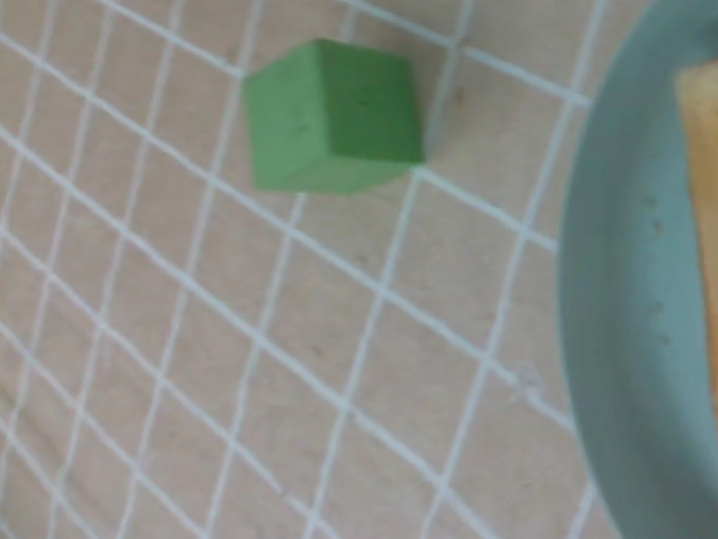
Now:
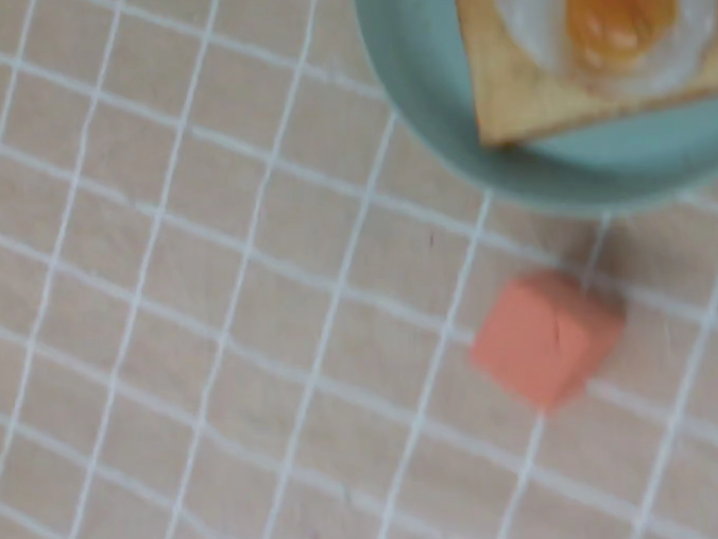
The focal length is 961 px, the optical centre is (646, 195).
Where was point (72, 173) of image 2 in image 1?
[229, 433]
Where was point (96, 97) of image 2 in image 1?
[258, 342]
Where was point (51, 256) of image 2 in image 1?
[202, 529]
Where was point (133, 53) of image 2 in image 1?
[300, 296]
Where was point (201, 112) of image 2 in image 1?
[366, 392]
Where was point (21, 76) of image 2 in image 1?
[189, 297]
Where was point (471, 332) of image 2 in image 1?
out of view
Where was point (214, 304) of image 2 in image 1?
out of view
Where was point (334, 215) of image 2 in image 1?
out of view
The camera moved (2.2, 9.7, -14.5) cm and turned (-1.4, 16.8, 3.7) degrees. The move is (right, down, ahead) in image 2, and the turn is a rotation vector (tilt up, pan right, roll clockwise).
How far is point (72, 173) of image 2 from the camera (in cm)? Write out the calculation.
In image 1: (229, 433)
Lens distortion: small
With the camera's turn undone = (229, 433) rotated by (1.4, -16.8, -3.7) degrees = (-142, 494)
Disparity in y = 494 - 173 = 321 px
Pixels from centre = 494 - 195 = 299 px
Depth = (focal length * move down - pixels from centre * move ahead) / disparity = (961 * 9.7 - 299 * (-14.5)) / 321 = (9321.7 - (-4335.5)) / 321 = 13657.2 / 321 = 42.5 cm
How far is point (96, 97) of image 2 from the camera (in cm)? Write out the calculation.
In image 1: (258, 342)
Lens distortion: small
With the camera's turn undone = (258, 342) rotated by (1.4, -16.8, -3.7) degrees = (-111, 383)
Disparity in y = 383 - 97 = 286 px
Pixels from centre = 383 - 195 = 188 px
Depth = (focal length * move down - pixels from centre * move ahead) / disparity = (961 * 9.7 - 188 * (-14.5)) / 286 = (9321.7 - (-2726)) / 286 = 12047.7 / 286 = 42.1 cm
